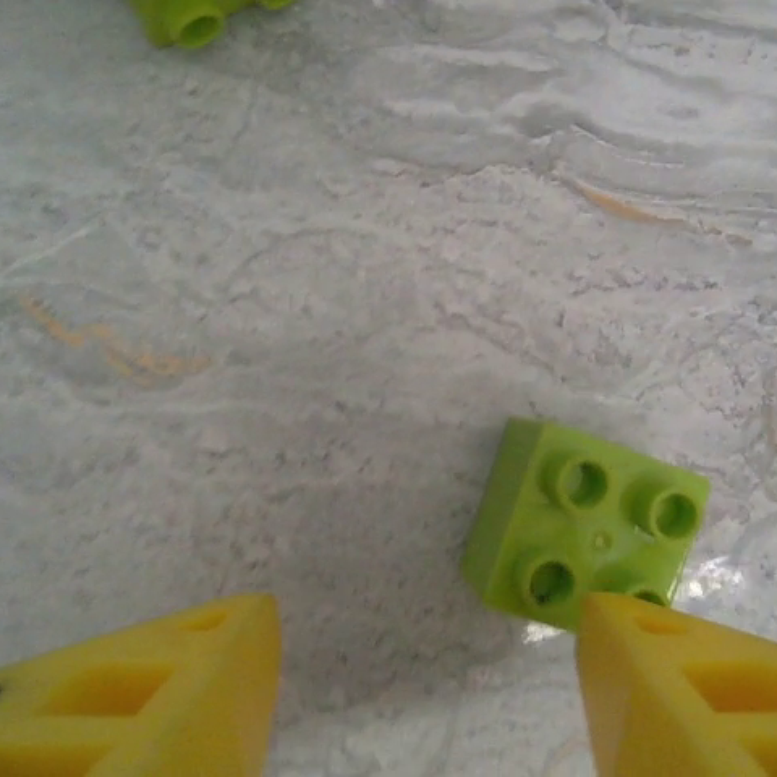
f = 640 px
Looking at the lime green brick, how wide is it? The estimated width of the lime green brick is 36 millimetres.
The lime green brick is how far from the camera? The distance from the camera to the lime green brick is 103 millimetres.
